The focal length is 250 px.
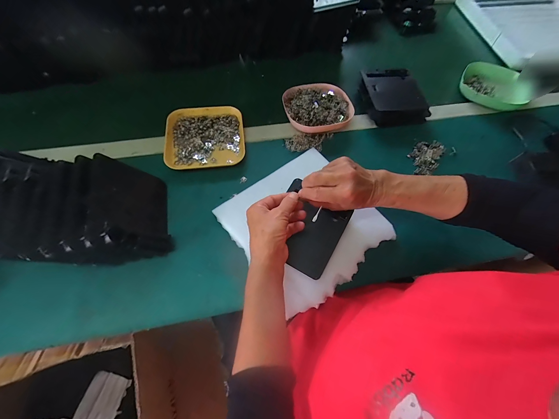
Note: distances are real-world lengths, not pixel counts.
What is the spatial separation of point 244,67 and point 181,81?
15.2 cm

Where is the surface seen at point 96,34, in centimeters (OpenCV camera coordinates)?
(-35.2, -33.6, 47.3)

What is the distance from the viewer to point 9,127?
18.71 inches

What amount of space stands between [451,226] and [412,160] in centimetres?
16.3

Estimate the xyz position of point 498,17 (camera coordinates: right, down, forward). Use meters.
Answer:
(0.589, -0.517, 0.663)

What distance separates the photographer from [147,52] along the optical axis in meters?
0.521

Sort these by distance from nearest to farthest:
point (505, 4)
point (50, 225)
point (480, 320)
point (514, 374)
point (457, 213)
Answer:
point (514, 374), point (480, 320), point (50, 225), point (457, 213), point (505, 4)

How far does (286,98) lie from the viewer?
0.509m

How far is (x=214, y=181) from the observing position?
0.439 m

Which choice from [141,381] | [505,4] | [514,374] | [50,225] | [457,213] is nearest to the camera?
[514,374]

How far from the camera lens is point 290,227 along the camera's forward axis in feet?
1.208

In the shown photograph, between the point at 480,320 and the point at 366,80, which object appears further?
the point at 366,80

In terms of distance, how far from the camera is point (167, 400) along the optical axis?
45.2 centimetres

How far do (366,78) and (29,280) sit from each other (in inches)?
27.11

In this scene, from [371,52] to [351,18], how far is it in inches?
4.58

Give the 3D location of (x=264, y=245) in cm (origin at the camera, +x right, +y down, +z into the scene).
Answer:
(-1.9, 4.3, 29.6)

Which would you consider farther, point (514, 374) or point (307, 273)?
point (307, 273)

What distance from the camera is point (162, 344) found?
470 mm

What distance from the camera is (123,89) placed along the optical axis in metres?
0.547

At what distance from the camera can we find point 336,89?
20.81 inches

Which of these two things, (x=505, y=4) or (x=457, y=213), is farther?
(x=505, y=4)

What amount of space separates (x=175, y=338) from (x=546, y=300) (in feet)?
1.815

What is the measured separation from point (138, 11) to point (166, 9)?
5.5cm
